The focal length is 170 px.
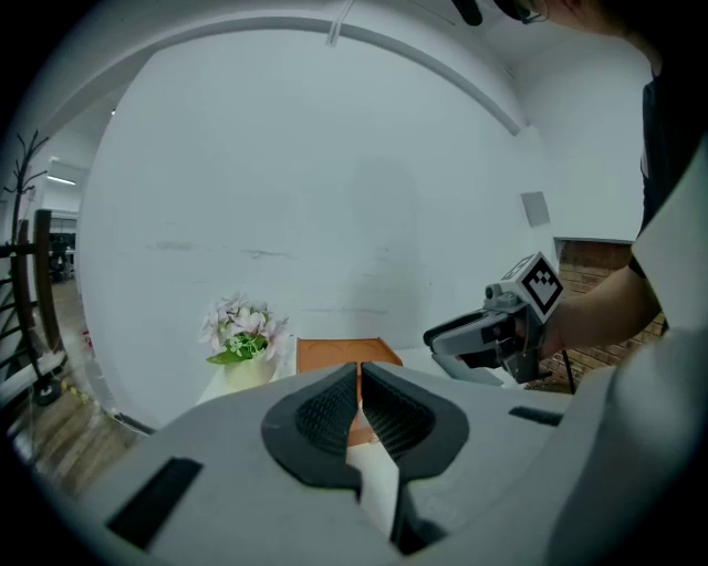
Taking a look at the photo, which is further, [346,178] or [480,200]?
[480,200]

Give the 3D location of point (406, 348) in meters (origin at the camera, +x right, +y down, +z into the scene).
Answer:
(0.197, 0.258, 0.607)

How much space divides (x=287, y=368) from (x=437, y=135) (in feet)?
3.229

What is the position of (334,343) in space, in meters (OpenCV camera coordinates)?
(-0.057, 0.168, 0.441)

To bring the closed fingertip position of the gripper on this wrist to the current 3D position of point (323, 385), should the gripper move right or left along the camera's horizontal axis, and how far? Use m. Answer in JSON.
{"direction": "left", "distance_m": 0.023}

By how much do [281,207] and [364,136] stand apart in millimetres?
358

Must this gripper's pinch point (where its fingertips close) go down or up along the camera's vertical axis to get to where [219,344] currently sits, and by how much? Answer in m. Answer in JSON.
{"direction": "down", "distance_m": 0.059}

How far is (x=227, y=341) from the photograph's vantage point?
0.256 meters

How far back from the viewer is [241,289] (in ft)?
1.403

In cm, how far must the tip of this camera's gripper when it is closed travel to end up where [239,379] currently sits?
34.4

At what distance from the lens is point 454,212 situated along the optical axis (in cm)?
57.7

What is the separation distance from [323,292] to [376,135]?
21.79 inches

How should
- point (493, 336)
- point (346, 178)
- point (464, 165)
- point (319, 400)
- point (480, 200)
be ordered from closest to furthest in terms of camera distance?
point (319, 400), point (493, 336), point (346, 178), point (464, 165), point (480, 200)

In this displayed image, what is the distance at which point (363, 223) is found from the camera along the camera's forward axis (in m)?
0.493

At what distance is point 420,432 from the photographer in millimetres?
53

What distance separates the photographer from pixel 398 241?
0.533 meters

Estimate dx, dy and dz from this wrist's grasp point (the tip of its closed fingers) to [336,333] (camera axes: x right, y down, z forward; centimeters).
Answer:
(-6.8, 11.2, 41.4)

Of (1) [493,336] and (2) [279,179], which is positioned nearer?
(1) [493,336]

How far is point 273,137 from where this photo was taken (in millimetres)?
377

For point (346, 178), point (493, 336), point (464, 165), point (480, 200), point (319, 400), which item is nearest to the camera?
point (319, 400)

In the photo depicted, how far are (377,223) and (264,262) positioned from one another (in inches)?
14.03

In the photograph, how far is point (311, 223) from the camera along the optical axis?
454 mm

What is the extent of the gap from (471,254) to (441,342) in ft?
2.053

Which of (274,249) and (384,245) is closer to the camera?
(274,249)

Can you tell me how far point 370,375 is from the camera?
9.2cm

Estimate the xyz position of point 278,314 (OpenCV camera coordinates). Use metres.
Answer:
(-0.231, 0.096, 0.468)
